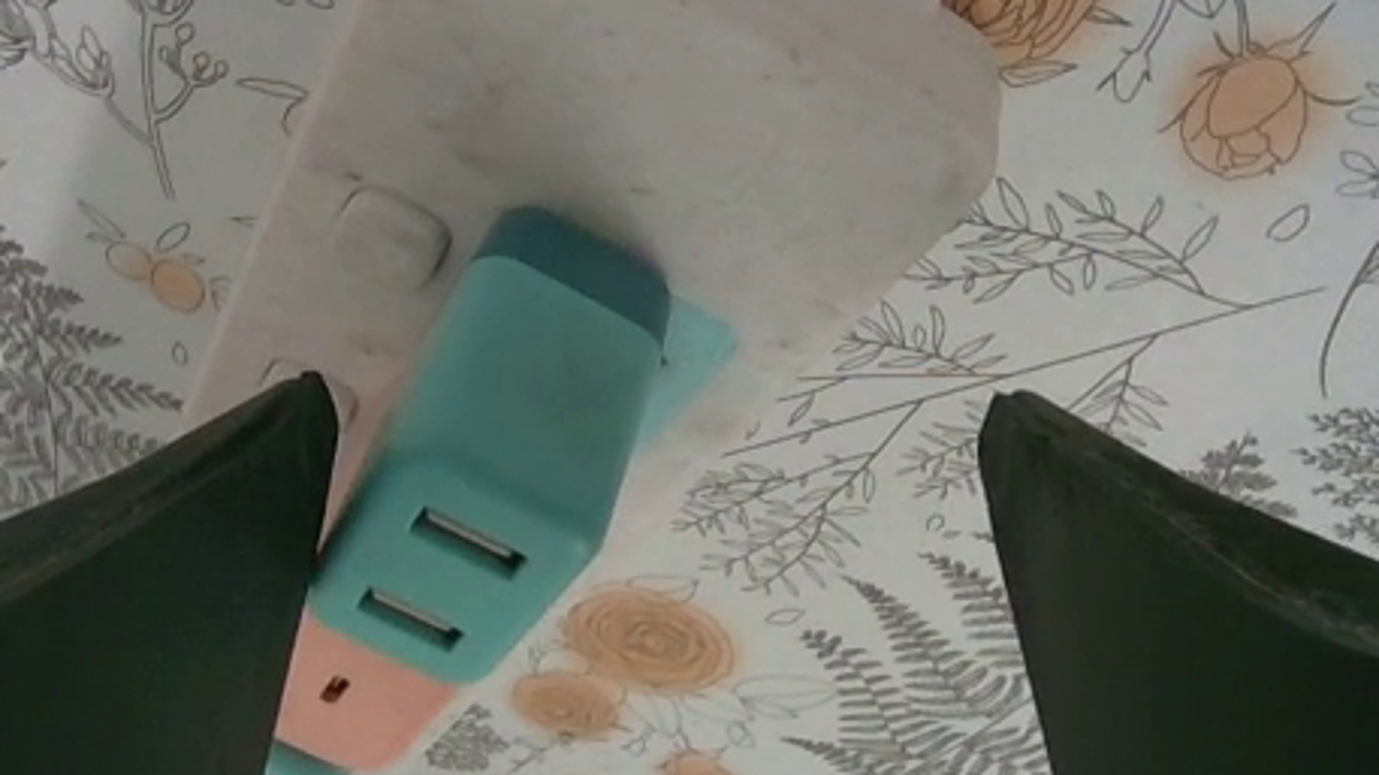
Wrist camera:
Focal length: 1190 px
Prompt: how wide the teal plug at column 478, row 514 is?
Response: Approx. 26 mm

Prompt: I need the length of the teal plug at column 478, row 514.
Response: Approx. 57 mm

